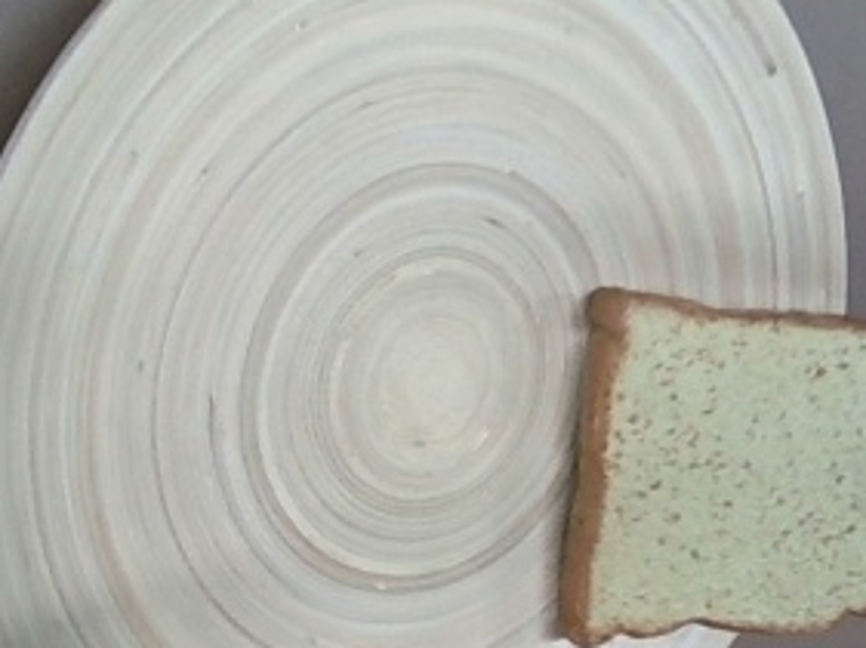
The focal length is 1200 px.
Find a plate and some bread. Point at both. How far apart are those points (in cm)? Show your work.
Plate: at (454, 78), depth: about 32.9 cm
Bread: at (762, 455), depth: about 39.3 cm
Difference across the image: about 14.8 cm
Depth difference = 39.3 - 32.9 = 6.4 cm
Distance = sqrt(difference across the image^2 + depth difference^2) = sqrt(14.8^2 + 6.4^2) = 16.1 cm
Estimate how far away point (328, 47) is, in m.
0.301
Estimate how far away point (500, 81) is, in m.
0.338
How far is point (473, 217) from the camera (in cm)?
35.1
